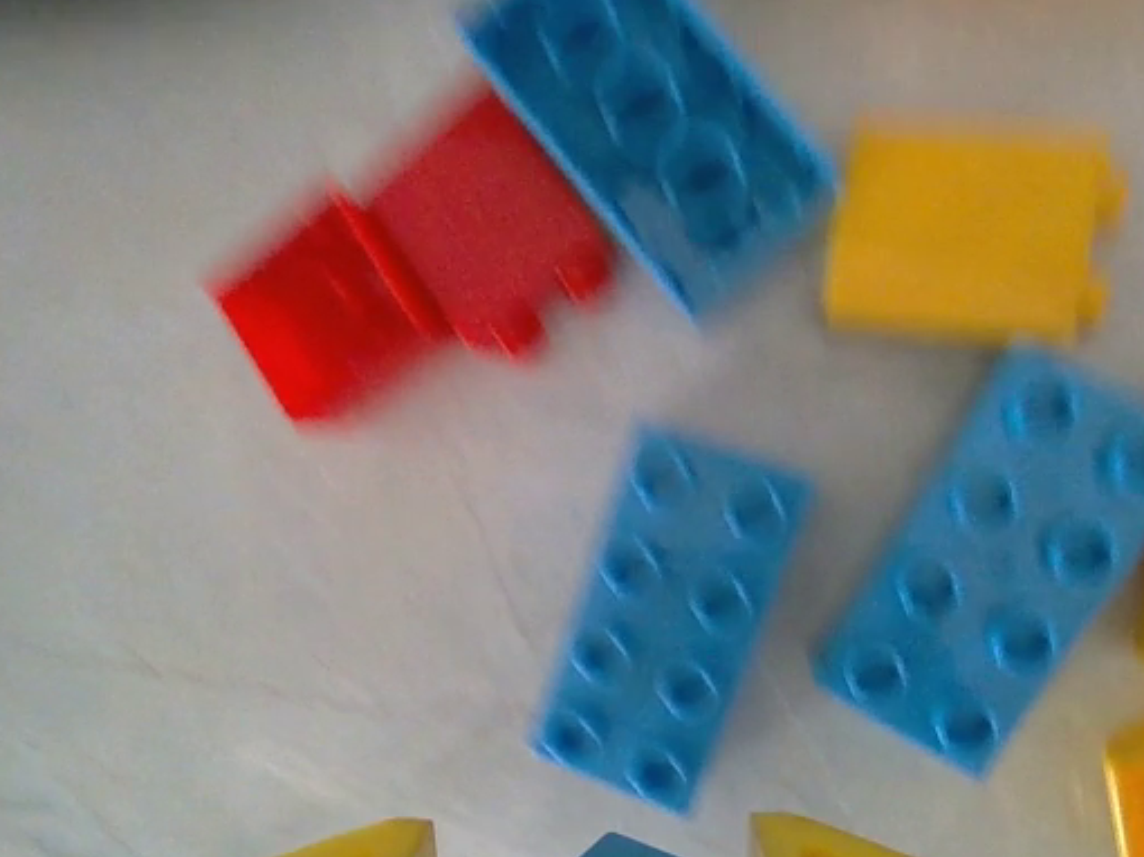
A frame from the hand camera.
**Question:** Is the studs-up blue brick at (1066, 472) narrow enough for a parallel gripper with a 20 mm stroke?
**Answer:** no

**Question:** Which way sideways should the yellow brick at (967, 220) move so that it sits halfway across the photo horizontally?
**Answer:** left

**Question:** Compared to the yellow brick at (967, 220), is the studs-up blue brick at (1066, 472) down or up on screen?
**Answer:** down

